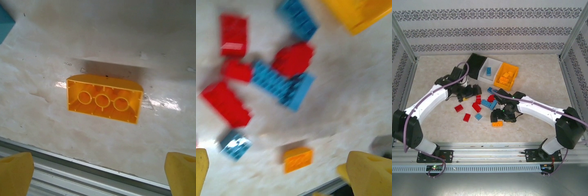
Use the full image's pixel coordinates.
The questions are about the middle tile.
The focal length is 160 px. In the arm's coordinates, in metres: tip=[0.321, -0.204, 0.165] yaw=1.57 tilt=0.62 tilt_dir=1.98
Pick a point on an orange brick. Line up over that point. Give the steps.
Orange brick: pixel (298, 158)
Going straight down, the gripper lands at: (221, 108)
Offset right in the image ≈ 0.129 m
Offset up in the image ≈ -0.116 m
Image right, in the arm's axes = (cos(yaw), sin(yaw)) = (cos(1.57), sin(1.57)) = (0.001, 1.000)
Image up, in the arm's axes = (-sin(yaw), cos(yaw)) = (-1.000, 0.001)
Move = offset right * image right + offset up * image up = 0.129 * (0.001, 1.000) + (-0.116) * (-1.000, 0.001) = (0.116, 0.129) m
New position = tip + move = (0.321, -0.204) + (0.116, 0.129) = (0.437, -0.075) m
Distance to move = sqrt(0.116^2 + 0.129^2) = 0.173 m
Lined up before the move (within 0.02 m)? 0.173 >= 0.02, so no
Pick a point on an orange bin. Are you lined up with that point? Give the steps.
Orange bin: pixel (361, 14)
Going straight down, the gripper lands at: (221, 108)
Offset right in the image ≈ 0.224 m
Offset up in the image ≈ 0.133 m
Image right, in the arm's axes = (cos(yaw), sin(yaw)) = (cos(1.57), sin(1.57)) = (0.001, 1.000)
Image up, in the arm's axes = (-sin(yaw), cos(yaw)) = (-1.000, 0.001)
Move = offset right * image right + offset up * image up = 0.224 * (0.001, 1.000) + 0.133 * (-1.000, 0.001) = (-0.133, 0.224) m
New position = tip + move = (0.321, -0.204) + (-0.133, 0.224) = (0.188, 0.020) m
Distance to move = sqrt((-0.133)^2 + 0.224^2) = 0.261 m
Lined up (within 0.02 m)? 0.261 >= 0.02, so no
